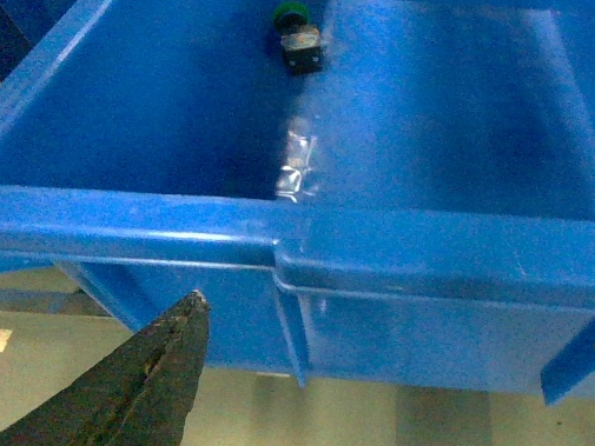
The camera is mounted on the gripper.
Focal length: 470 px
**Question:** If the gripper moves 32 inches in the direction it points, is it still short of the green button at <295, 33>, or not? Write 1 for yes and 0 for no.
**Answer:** 0

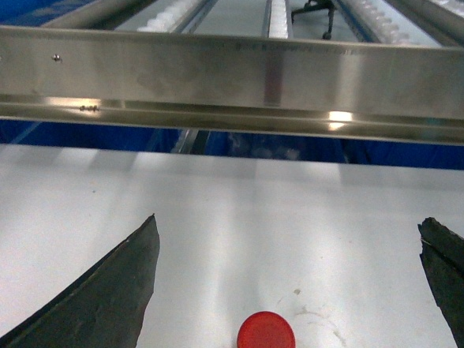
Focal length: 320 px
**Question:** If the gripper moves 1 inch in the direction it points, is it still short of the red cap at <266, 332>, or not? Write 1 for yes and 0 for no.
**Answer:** 1

